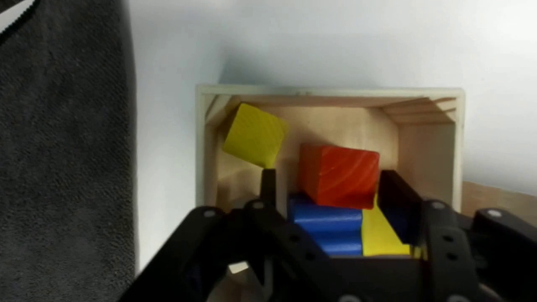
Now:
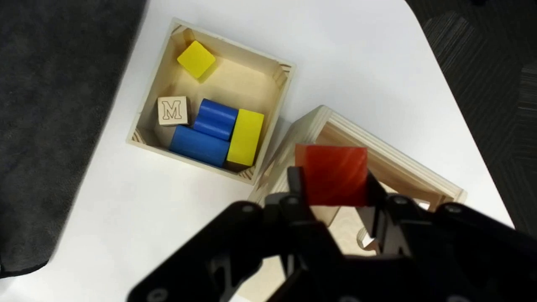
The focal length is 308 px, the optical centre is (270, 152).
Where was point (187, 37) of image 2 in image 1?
[230, 106]
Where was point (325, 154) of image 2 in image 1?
moved
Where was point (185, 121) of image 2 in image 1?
hidden
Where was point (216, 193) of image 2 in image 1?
out of view
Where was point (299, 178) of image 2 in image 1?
on the gripper
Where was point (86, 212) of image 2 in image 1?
out of view
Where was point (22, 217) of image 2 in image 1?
out of view
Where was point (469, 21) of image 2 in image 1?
out of view
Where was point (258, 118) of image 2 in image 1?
hidden
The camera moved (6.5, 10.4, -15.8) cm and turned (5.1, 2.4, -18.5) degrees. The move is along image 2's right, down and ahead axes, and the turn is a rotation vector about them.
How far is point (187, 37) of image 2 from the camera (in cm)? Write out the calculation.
Match in image 1: (230, 106)
Lens distortion: small
With the camera's turn undone = (230, 106) rotated by (-5.1, -2.4, 18.5) degrees = (230, 121)
Shift in y = 121 - 37 = 84 px
Pixels from centre = 121 - 152 = -31 px
Depth = (focal length * move down - pixels from centre * move ahead) / shift = (308 * 10.4 - (-31) * (-15.8)) / 84 = (3203.2 - 489.8) / 84 = 2713.4 / 84 = 32.3 cm
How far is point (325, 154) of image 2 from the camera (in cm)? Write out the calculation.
Match in image 1: it moved, so can't triangulate
Depth: about 15.2 cm
